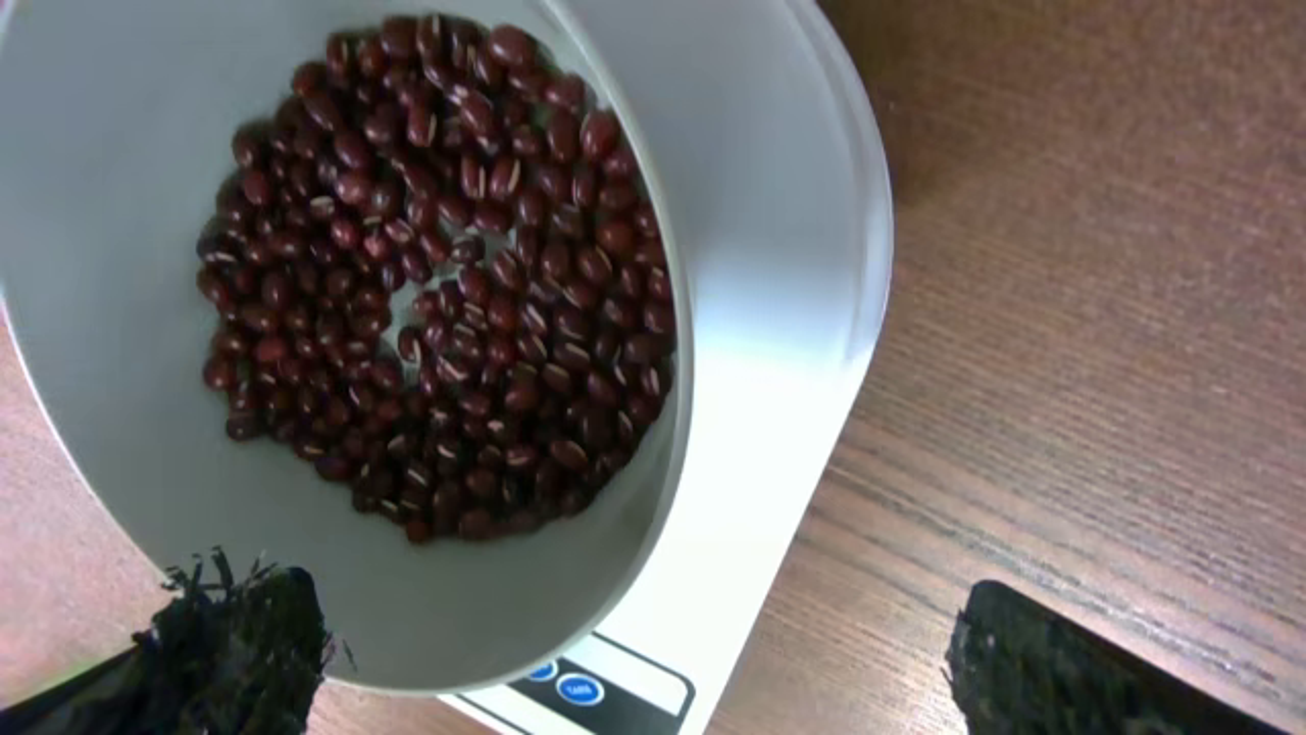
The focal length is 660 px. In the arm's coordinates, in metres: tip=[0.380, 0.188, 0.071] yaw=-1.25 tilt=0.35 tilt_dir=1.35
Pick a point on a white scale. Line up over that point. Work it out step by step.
White scale: pixel (786, 241)
Spot straight below the gripper: (711, 487)
Gap right in the picture: about 0.012 m
Gap up in the picture: about 0.050 m
Picture right, in the arm's axes = (cos(yaw), sin(yaw)) = (cos(-1.25), sin(-1.25)) = (0.315, -0.949)
Picture up, in the arm's axes = (-sin(yaw), cos(yaw)) = (0.949, 0.315)
Move = gap right * picture right + gap up * picture up = 0.012 * (0.315, -0.949) + 0.050 * (0.949, 0.315) = (0.051, 0.004) m
Target = tip + move = (0.380, 0.188) + (0.051, 0.004) = (0.431, 0.192) m
Length of the move = sqrt(0.051^2 + 0.004^2) = 0.051 m
Lined up before the move (within 0.02 m)? 0.051 >= 0.02, so no
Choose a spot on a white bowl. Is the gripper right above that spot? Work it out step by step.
White bowl: pixel (137, 78)
Spot straight below the gripper: (711, 487)
Gap right in the picture: about -0.089 m
Gap up in the picture: about 0.076 m
Picture right, in the arm's axes = (cos(yaw), sin(yaw)) = (cos(-1.25), sin(-1.25)) = (0.315, -0.949)
Picture up, in the arm's axes = (-sin(yaw), cos(yaw)) = (0.949, 0.315)
Move = gap right * picture right + gap up * picture up = -0.089 * (0.315, -0.949) + 0.076 * (0.949, 0.315) = (0.044, 0.108) m
Target = tip + move = (0.380, 0.188) + (0.044, 0.108) = (0.424, 0.296) m
Length of the move = sqrt(0.044^2 + 0.108^2) = 0.117 m
Lined up (within 0.02 m)? 0.117 >= 0.02, so no
